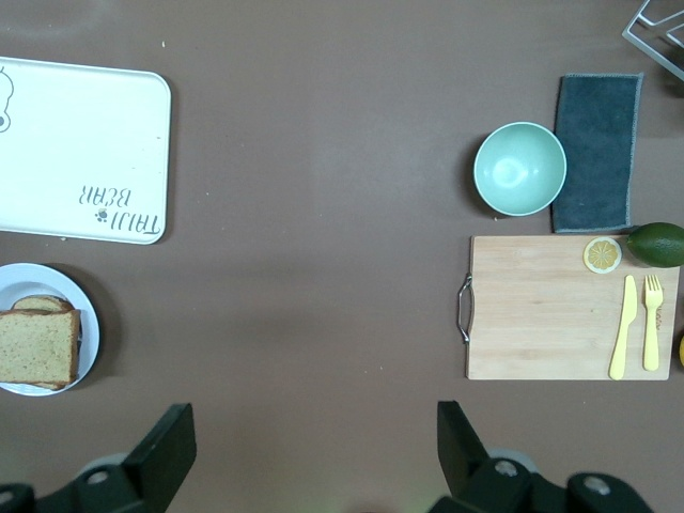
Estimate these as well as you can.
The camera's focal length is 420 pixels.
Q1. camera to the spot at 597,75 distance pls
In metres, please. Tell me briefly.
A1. The spot at 597,75 is at a depth of 0.622m.

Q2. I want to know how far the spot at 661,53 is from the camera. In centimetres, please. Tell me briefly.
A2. From the viewpoint of this photo, the spot at 661,53 is 62.2cm away.

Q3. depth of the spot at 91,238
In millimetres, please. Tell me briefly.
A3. Seen from the camera, the spot at 91,238 lies at a depth of 667mm.

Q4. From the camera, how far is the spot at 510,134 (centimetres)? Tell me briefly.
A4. The z-distance from the camera to the spot at 510,134 is 60.7cm.

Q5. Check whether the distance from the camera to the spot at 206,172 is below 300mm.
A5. No.

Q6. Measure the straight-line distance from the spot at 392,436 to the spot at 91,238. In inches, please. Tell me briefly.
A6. Going straight from the spot at 392,436 to the spot at 91,238 covers 23.5in.

